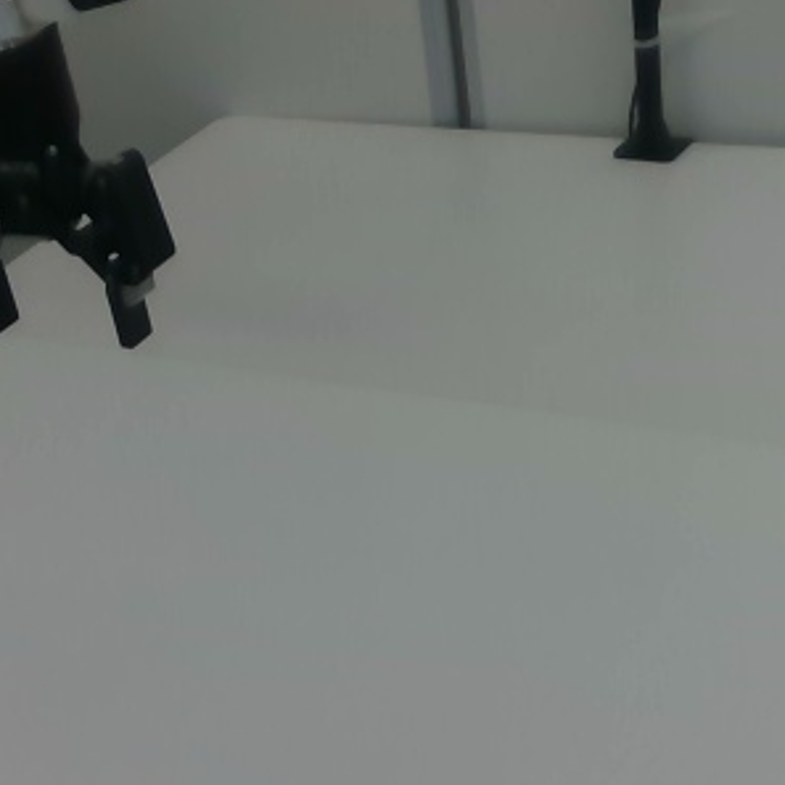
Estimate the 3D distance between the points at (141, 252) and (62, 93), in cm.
8.7
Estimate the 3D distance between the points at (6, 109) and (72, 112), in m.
0.040
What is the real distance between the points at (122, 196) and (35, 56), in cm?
7.8
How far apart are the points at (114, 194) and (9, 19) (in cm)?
9.5
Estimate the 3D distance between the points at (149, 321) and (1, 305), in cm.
9.9
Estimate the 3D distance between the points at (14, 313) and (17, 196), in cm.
10.4
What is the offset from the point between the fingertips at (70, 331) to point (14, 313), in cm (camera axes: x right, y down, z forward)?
-3.6, -1.2, 2.2
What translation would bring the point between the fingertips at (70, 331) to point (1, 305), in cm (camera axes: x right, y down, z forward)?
-4.1, -1.6, 1.2
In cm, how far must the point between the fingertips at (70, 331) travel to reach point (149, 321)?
5.6
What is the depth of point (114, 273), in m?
0.824
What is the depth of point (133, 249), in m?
0.810
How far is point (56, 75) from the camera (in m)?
0.793
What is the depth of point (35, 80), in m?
0.781
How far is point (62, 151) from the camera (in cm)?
80.2
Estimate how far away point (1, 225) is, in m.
0.843
